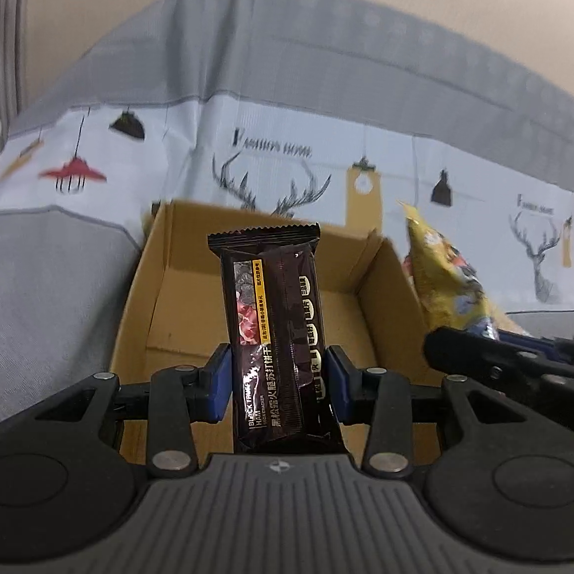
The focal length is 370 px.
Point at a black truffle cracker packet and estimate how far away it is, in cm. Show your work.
Location: (274, 316)
Edge pixels: (231, 348), (323, 337)
Size in the image = √((323 − 231)² + (348 − 337)²) = 93 px
Actual size ≈ 3.5 cm
Depth = focal length × actual size / size in the image = 370 × 3.5 / 93 = 13.9 cm
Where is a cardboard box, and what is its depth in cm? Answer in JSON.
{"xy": [174, 316], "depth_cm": 41.2}
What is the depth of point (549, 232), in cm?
72.2
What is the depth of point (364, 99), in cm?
59.7
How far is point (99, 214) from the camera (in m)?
0.332
